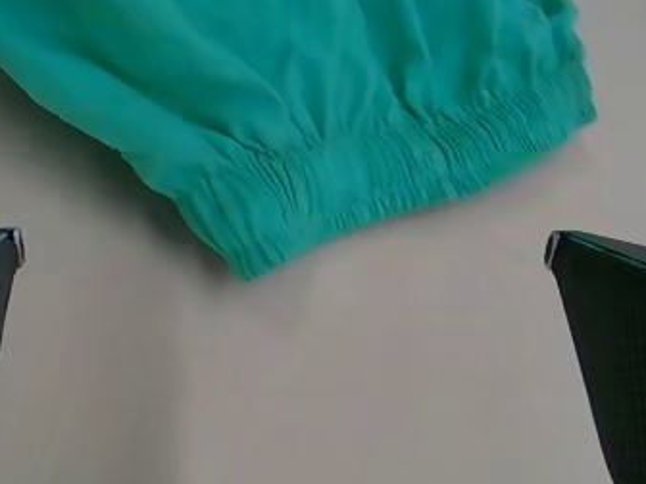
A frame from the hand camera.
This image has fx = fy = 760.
[INFO] point [108, 425]/point [387, 193] farther from lens: Point [387, 193].
[INFO] Distance (point [204, 58], the gathered waistband at [400, 169]): 0.074 m.
[INFO] line length point [108, 425] to point [481, 33]: 0.186 m.
[INFO] shallower of point [204, 58] and the gathered waistband at [400, 169]: Point [204, 58].
[INFO] point [79, 48] depth from viewpoint: 0.172 m.
